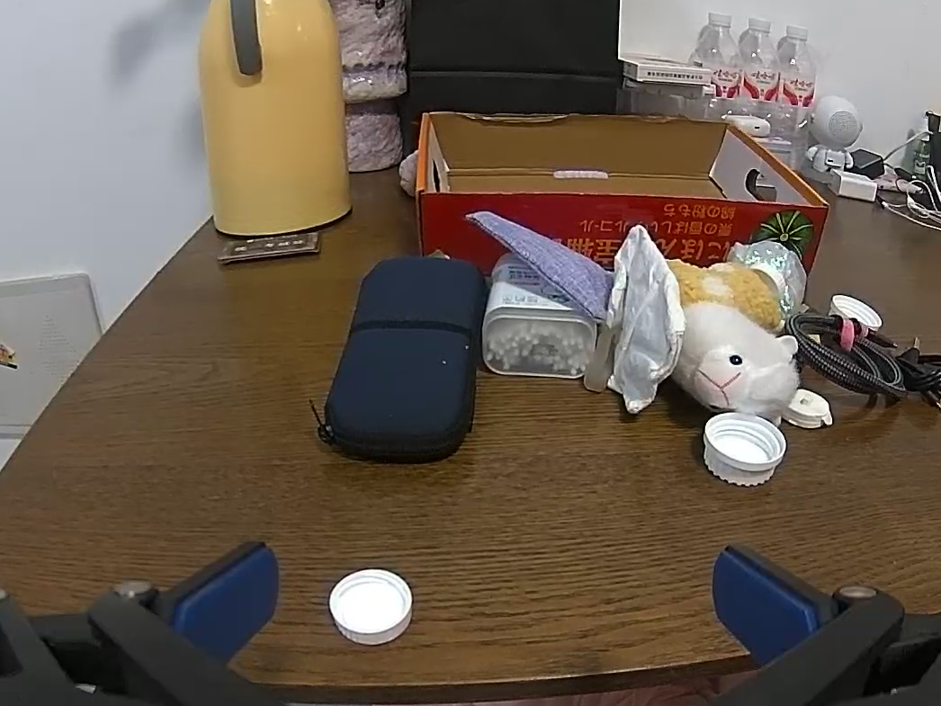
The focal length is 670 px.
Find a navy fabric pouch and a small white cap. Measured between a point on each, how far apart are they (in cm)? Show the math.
Navy fabric pouch: pixel (404, 385), depth ≈ 32.0 cm
Small white cap: pixel (369, 604), depth ≈ 23.0 cm
Difference across the image ≈ 8.0 cm
Depth difference = 32.0 − 23.0 = 9.0 cm
Total distance = √(difference across the image² + depth difference²) = √(8.0² + 9.0²) = 12.0 cm
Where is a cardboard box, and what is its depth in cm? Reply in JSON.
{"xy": [543, 174], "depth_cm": 67.4}
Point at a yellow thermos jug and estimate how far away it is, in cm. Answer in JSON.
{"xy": [269, 56], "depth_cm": 49.7}
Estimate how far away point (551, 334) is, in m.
0.368
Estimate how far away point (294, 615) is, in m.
0.233
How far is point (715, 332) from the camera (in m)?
0.328
